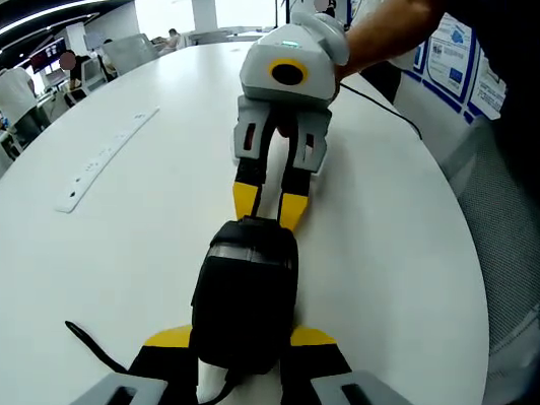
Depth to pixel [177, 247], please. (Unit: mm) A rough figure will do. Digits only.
178
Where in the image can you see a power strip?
[104, 157]
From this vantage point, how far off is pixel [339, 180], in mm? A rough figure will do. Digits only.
247
